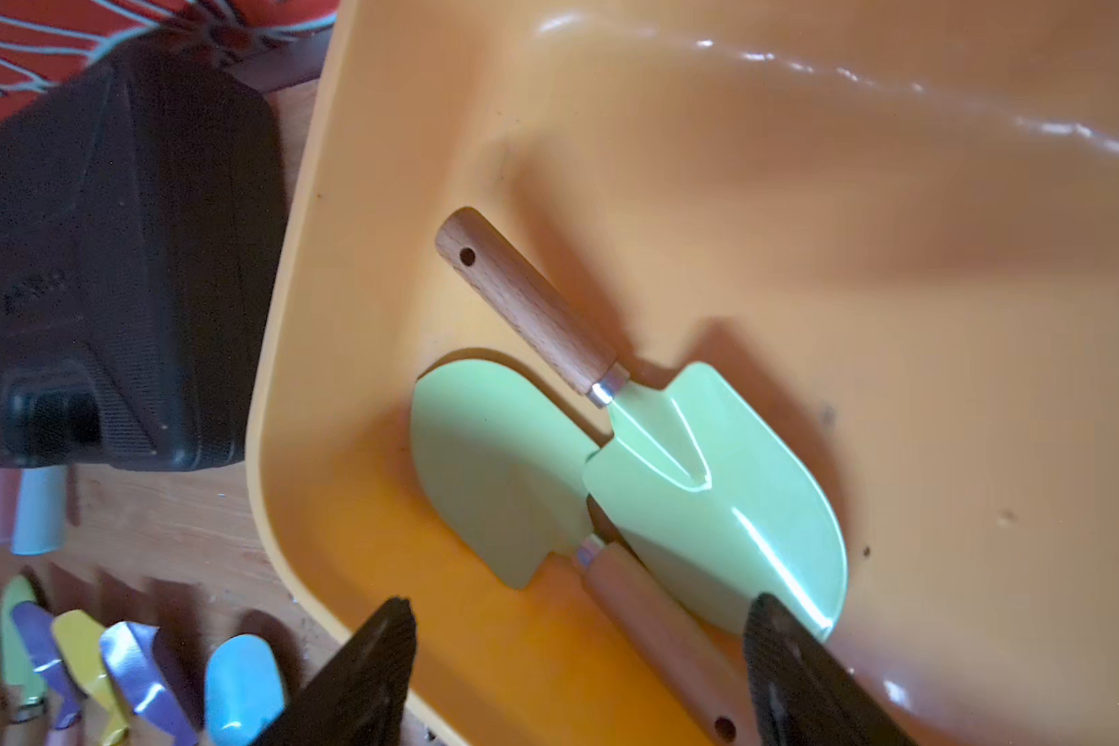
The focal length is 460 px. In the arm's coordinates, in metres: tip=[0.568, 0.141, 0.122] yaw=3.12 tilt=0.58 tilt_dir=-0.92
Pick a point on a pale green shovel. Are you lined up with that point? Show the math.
Pale green shovel: pixel (710, 494)
Going straight down, the gripper lands at: (671, 496)
Offset right in the image ~ 0.015 m
Offset up in the image ~ 0.002 m
Image right, in the arm's axes = (cos(yaw), sin(yaw)) = (cos(3.12), sin(3.12)) = (-1.000, 0.022)
Image up, in the arm's axes = (-sin(yaw), cos(yaw)) = (-0.022, -1.000)
Move = offset right * image right + offset up * image up = 0.015 * (-1.000, 0.022) + 0.002 * (-0.022, -1.000) = (-0.015, -0.002) m
Goal = tip + move = (0.568, 0.141) + (-0.015, -0.002) = (0.553, 0.139) m
Length of the move = sqrt((-0.015)**2 + (-0.002)**2) = 0.015 m
Lined up (within 0.02 m)? 0.015 < 0.02, so yes
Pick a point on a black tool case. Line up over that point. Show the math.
Black tool case: pixel (115, 199)
Going straight down, the gripper lands at: (671, 496)
Offset right in the image ~ -0.249 m
Offset up in the image ~ 0.118 m
Image right, in the arm's axes = (cos(yaw), sin(yaw)) = (cos(3.12), sin(3.12)) = (-1.000, 0.022)
Image up, in the arm's axes = (-sin(yaw), cos(yaw)) = (-0.022, -1.000)
Move = offset right * image right + offset up * image up = -0.249 * (-1.000, 0.022) + 0.118 * (-0.022, -1.000) = (0.246, -0.123) m
Goal = tip + move = (0.568, 0.141) + (0.246, -0.123) = (0.814, 0.018) m
Length of the move = sqrt(0.246**2 + (-0.123)**2) = 0.275 m
Lined up already (within 0.02 m)? 0.275 >= 0.02, so no
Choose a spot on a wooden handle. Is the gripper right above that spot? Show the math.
Wooden handle: pixel (474, 247)
Going straight down, the gripper lands at: (671, 496)
Offset right in the image ~ -0.067 m
Offset up in the image ~ 0.089 m
Image right, in the arm's axes = (cos(yaw), sin(yaw)) = (cos(3.12), sin(3.12)) = (-1.000, 0.022)
Image up, in the arm's axes = (-sin(yaw), cos(yaw)) = (-0.022, -1.000)
Move = offset right * image right + offset up * image up = -0.067 * (-1.000, 0.022) + 0.089 * (-0.022, -1.000) = (0.065, -0.090) m
Goal = tip + move = (0.568, 0.141) + (0.065, -0.090) = (0.633, 0.051) m
Length of the move = sqrt(0.065**2 + (-0.090)**2) = 0.111 m
Lined up (within 0.02 m)? 0.111 >= 0.02, so no
